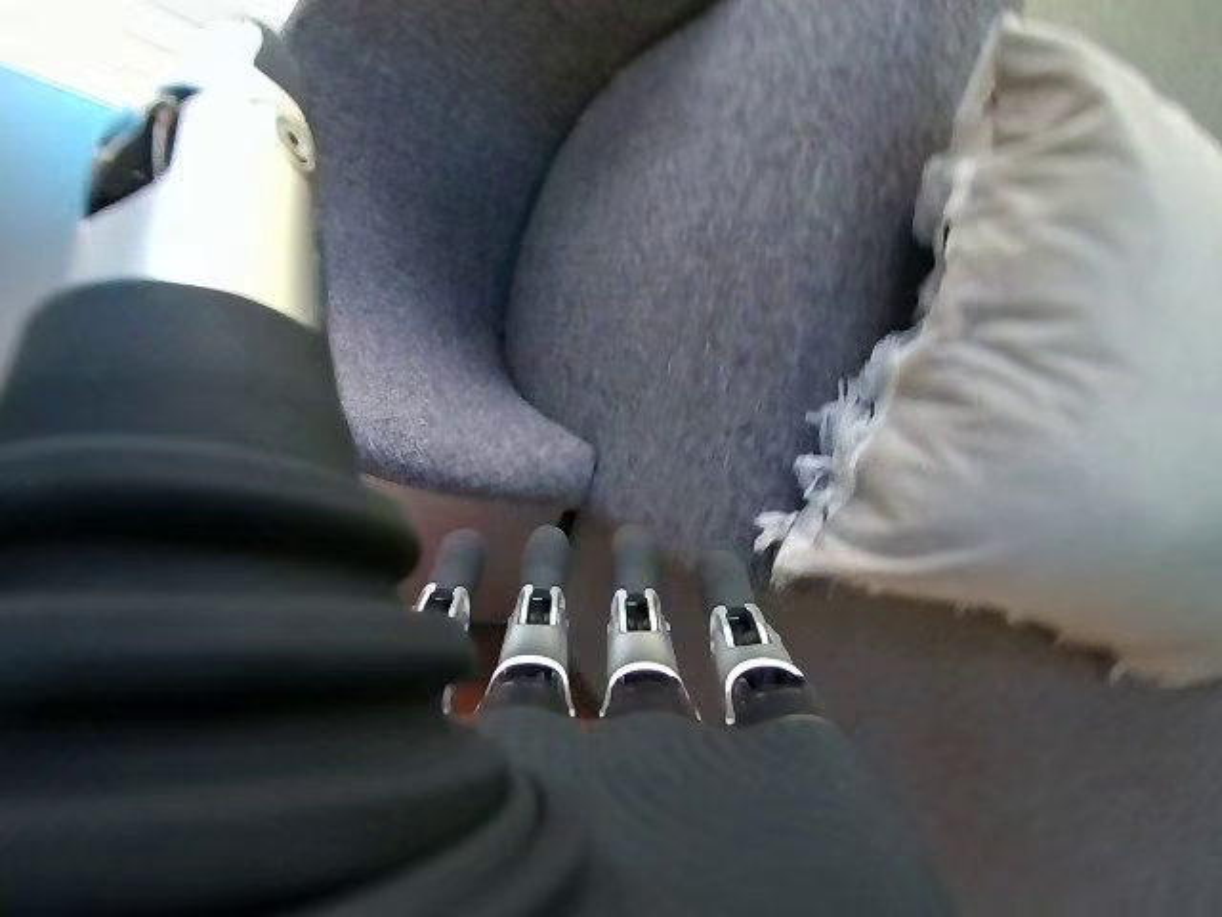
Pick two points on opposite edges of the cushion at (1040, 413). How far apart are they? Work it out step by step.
Physical span ~ 34.3 cm
Opposite edges: (988, 606), (1133, 71)
Apparent span = sqrt((1133 - 988)**2 + (606 - 71)**2) = 554 px
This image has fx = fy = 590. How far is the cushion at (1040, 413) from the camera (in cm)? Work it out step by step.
Depth = focal length * physical span / apparent span = 590 * 34.3 / 554 = 36.5 cm
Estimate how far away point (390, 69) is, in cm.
80.2
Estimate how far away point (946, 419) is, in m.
0.389
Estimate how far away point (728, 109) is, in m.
0.547
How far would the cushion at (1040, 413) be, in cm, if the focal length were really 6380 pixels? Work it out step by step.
Depth = focal length * physical span / apparent span = 6380 * 34.3 / 554 = 395.0 cm
